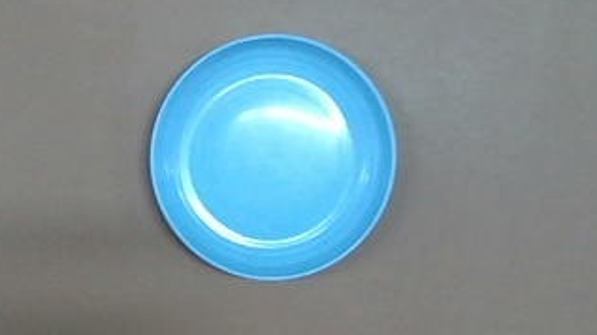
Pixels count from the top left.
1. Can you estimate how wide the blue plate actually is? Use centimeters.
19.7
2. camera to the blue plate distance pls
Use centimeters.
60.2
